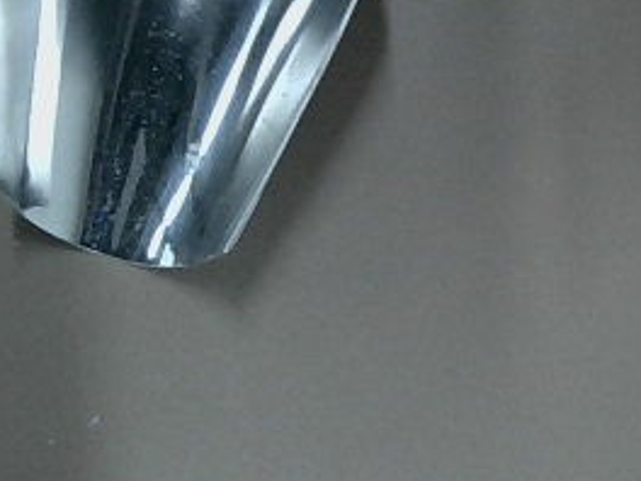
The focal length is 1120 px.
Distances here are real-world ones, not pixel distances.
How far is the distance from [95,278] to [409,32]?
0.113 metres

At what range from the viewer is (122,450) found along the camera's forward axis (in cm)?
32.1

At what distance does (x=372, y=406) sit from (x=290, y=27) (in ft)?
0.357

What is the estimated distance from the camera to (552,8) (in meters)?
0.321

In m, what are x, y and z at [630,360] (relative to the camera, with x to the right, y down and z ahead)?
(0.090, 0.035, 0.321)

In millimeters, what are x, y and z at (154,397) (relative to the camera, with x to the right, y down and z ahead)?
(-47, 45, 321)

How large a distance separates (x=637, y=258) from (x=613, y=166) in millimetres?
28

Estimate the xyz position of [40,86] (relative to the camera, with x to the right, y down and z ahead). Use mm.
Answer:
(-75, -41, 306)

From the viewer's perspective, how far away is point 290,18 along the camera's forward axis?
1.004ft

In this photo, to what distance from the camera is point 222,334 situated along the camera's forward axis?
0.321m

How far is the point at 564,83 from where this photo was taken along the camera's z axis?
32.1cm

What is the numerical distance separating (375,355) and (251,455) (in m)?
0.045

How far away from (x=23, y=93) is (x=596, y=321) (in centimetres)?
17.2

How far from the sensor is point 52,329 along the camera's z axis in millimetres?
321

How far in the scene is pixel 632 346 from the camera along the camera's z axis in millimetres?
321

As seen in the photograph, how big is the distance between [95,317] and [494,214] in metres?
0.117

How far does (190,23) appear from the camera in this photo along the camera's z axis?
1.001ft

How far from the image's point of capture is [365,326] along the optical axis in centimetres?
32.1
